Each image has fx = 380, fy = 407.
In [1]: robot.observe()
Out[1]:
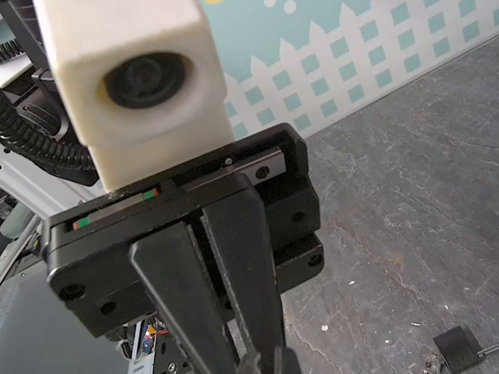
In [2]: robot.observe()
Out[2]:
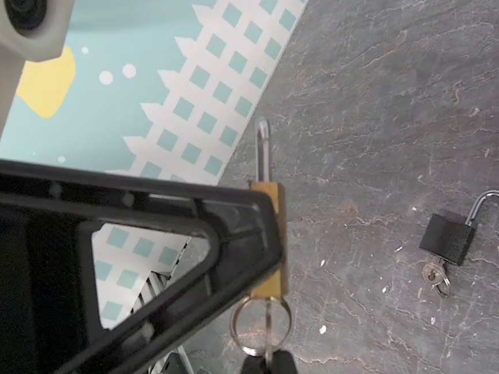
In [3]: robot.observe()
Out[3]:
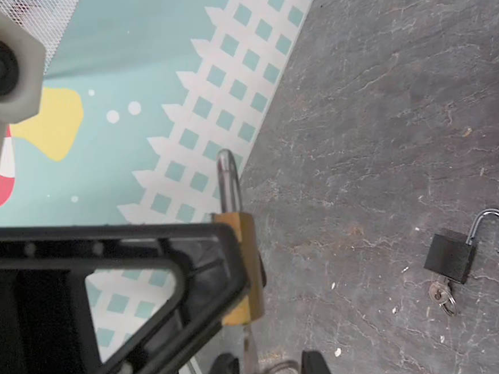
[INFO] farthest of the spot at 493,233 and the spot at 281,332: spot at 281,332
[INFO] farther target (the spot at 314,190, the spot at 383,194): spot at 314,190
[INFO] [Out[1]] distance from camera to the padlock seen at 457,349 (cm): 35.1
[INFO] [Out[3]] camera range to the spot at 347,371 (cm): 35.3
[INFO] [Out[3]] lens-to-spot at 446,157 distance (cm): 33.3
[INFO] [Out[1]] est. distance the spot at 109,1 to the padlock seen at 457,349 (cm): 39.5
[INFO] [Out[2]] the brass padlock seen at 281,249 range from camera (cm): 8.5
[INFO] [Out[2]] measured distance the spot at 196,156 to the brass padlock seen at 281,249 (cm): 64.0
